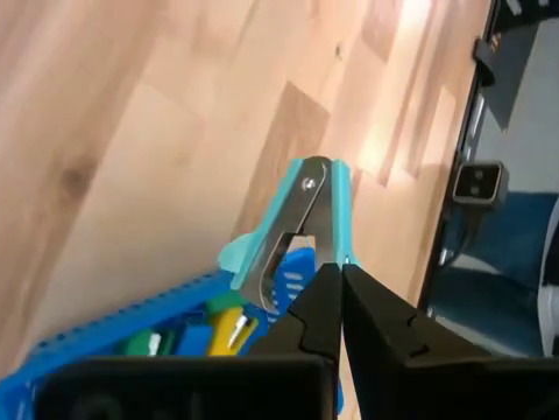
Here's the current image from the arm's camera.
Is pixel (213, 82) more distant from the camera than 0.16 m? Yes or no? Yes
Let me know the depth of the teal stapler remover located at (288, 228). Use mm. 130
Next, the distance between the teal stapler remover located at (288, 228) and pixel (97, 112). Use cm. 13.1
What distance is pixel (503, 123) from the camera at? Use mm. 2353
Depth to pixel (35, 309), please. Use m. 0.187
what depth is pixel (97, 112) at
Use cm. 19.9
